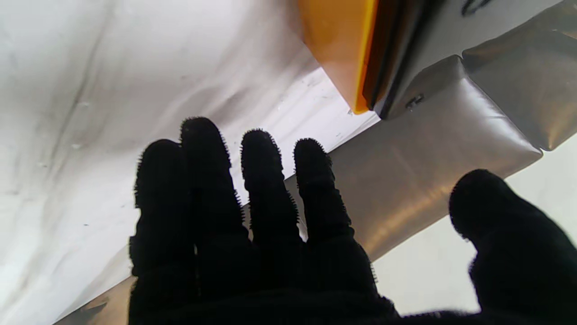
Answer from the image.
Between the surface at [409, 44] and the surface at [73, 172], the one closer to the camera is the surface at [409, 44].
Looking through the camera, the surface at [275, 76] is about 7.0 inches away.
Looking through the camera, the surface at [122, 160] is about 6.5 inches away.
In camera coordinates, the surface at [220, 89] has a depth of 6.3 inches.
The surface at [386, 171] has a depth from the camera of 15.9 inches.
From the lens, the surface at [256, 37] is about 5.5 inches away.
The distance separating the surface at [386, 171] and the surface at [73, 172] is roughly 15.4 inches.
